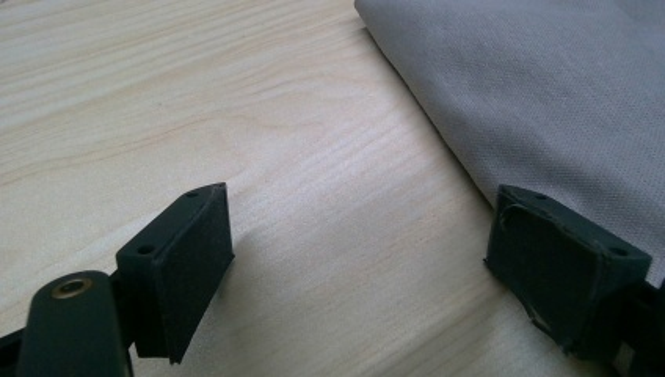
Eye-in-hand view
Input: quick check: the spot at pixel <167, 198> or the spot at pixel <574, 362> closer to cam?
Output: The spot at pixel <574, 362>
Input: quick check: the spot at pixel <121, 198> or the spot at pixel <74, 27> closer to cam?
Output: The spot at pixel <121, 198>
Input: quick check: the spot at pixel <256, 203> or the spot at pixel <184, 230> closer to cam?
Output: The spot at pixel <184, 230>
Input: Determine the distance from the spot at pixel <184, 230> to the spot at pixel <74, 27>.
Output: 15.0 centimetres
